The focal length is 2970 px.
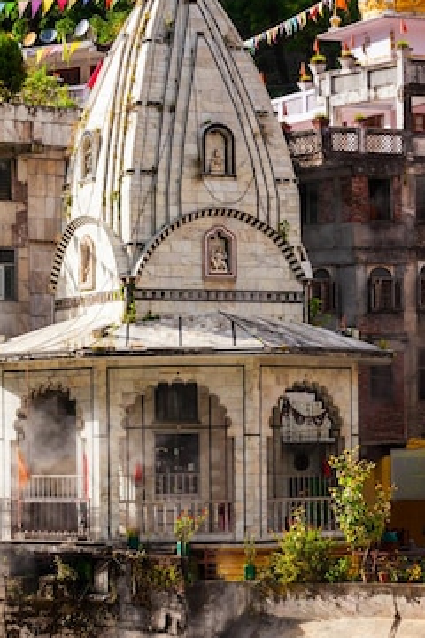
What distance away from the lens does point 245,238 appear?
2454 inches

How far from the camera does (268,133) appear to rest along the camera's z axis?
2479 inches

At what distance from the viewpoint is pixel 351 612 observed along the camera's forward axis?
179 feet

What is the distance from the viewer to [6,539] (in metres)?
60.4

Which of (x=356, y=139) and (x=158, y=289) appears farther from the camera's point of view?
(x=356, y=139)

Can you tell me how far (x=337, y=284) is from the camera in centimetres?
7176

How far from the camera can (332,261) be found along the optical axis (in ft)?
235

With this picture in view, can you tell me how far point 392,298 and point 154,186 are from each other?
11.9 metres

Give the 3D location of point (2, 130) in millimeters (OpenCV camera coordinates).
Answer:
(-4859, -4366, 68856)

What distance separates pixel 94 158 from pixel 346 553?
10.7m

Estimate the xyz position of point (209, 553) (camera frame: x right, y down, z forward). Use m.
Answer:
(-0.05, 4.59, 58.05)

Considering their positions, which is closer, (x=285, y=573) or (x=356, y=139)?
(x=285, y=573)

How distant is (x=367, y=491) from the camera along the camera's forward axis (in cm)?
6911

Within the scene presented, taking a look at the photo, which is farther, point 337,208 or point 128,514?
point 337,208

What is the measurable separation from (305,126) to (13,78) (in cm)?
1089

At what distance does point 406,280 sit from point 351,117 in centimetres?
748

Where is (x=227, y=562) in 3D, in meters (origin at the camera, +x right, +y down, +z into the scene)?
(0.30, 4.80, 58.49)

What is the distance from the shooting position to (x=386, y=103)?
76.8 metres

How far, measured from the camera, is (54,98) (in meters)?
71.8

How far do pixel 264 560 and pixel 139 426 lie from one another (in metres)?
4.25

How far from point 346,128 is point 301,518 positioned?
51.3 ft
